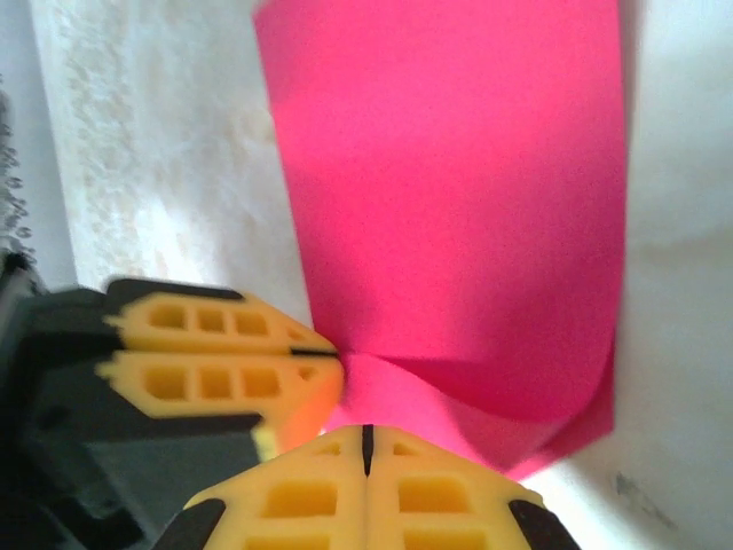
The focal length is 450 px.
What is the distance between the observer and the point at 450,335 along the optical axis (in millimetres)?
108

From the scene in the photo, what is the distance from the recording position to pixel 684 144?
0.07 meters

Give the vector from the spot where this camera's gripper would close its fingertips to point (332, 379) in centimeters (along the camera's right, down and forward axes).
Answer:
(-1.1, -0.6, 4.0)

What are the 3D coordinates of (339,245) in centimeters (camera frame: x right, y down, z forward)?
(-0.8, -1.0, 13.6)

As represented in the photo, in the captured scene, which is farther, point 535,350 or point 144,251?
point 144,251

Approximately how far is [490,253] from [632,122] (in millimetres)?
35

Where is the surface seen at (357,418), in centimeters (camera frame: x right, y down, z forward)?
(-0.3, 4.4, 14.3)

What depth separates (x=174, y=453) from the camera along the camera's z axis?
100 mm

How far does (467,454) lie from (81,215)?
48.1cm

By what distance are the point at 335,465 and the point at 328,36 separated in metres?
0.11

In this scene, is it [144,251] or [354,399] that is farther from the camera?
[144,251]

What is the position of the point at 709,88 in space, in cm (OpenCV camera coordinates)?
(4.9, -2.7, 6.4)

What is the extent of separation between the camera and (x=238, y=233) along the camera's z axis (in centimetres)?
18.6

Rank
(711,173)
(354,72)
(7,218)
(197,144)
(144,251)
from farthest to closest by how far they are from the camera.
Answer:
(7,218), (144,251), (197,144), (354,72), (711,173)

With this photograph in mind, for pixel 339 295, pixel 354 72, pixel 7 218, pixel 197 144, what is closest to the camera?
pixel 354 72

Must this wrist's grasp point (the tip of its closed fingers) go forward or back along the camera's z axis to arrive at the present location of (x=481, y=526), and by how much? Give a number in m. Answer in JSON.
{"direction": "back", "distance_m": 0.036}

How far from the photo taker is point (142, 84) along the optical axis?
249 millimetres

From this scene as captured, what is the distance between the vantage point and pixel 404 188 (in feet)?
0.37

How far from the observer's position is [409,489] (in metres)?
0.07

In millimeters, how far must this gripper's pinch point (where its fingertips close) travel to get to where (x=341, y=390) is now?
52

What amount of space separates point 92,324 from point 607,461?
12.2 cm

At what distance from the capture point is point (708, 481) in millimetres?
72

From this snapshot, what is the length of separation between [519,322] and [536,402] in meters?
0.02

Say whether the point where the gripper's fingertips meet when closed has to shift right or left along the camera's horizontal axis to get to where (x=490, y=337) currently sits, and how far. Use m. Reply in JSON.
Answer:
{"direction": "right", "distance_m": 0.027}

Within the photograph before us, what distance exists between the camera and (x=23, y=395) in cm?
10.2

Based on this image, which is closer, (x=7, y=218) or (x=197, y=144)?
(x=197, y=144)

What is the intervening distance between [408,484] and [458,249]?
0.173ft
